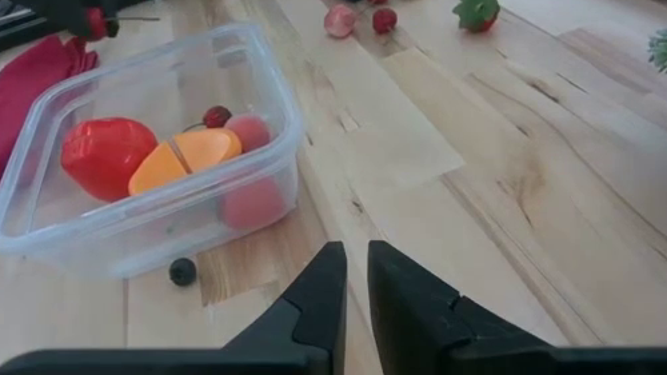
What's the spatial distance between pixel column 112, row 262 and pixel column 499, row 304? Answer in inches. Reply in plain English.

Pixel column 112, row 262 and pixel column 499, row 304 are 8.2 inches apart.

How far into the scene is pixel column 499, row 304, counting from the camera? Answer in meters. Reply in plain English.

Pixel column 499, row 304 lies at roughly 0.207 meters from the camera.

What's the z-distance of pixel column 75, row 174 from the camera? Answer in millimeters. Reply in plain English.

In this image, the depth of pixel column 75, row 174 is roughly 270 millimeters.

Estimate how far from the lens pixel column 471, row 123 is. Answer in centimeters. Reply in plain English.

Pixel column 471, row 123 has a depth from the camera of 29.8 centimeters.

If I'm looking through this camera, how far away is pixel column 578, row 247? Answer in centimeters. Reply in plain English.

Pixel column 578, row 247 is at a depth of 21.9 centimeters.

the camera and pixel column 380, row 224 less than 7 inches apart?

No

